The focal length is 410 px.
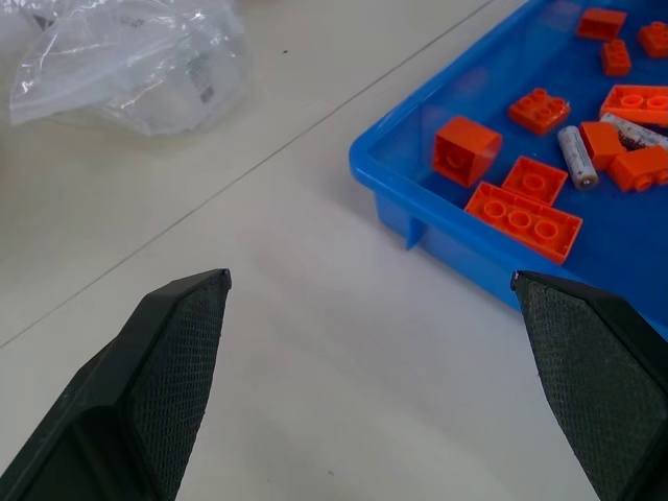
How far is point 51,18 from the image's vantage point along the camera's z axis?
0.274 m

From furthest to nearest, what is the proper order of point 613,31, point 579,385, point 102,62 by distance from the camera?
point 613,31 → point 102,62 → point 579,385

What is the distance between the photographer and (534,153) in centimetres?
27.3

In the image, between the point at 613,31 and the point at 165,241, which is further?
the point at 613,31

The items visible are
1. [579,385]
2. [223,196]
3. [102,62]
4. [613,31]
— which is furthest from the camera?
[613,31]

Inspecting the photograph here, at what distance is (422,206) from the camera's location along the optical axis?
0.197 meters

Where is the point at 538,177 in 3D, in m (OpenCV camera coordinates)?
(0.124, -0.046, 0.248)

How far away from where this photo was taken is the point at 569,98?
0.299 meters

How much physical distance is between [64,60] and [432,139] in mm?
223

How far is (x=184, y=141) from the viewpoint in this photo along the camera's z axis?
32.0cm

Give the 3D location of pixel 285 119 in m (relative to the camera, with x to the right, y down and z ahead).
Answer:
(-0.037, -0.106, 0.322)

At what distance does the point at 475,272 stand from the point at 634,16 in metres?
0.300

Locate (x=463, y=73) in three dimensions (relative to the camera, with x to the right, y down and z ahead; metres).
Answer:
(0.079, -0.109, 0.246)

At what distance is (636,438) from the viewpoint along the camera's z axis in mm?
60

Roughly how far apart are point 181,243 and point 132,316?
0.210 m

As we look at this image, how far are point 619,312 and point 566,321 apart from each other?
0.033ft

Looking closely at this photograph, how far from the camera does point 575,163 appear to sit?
0.252 meters

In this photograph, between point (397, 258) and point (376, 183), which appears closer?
point (376, 183)

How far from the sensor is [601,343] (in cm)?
6.8

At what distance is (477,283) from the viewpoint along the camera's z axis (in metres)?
0.228

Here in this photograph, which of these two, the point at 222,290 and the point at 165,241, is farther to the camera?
the point at 165,241

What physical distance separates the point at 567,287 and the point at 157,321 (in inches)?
3.08
